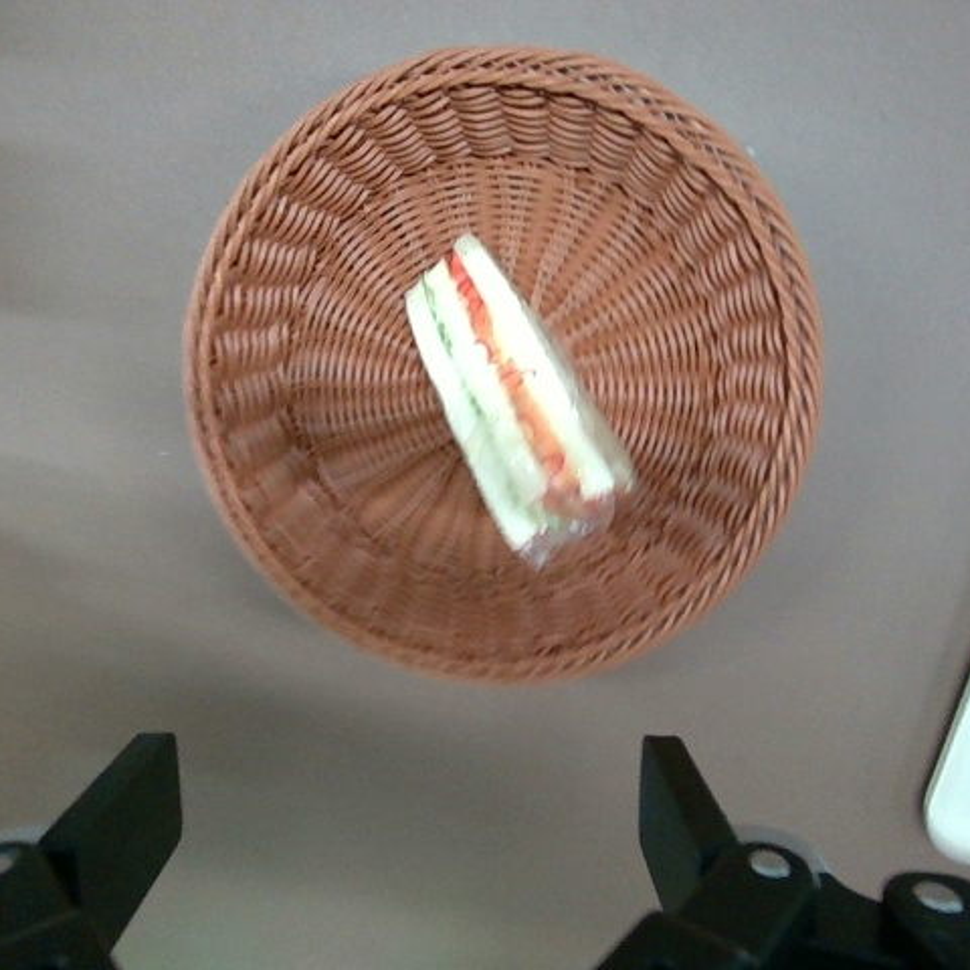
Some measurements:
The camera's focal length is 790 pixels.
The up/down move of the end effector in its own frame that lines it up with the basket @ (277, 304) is 10.8 centimetres up.
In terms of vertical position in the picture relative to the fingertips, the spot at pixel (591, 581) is further up.
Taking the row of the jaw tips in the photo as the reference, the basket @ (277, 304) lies above it.
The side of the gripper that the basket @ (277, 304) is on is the left.
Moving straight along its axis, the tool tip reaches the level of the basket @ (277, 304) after 24.4 centimetres.
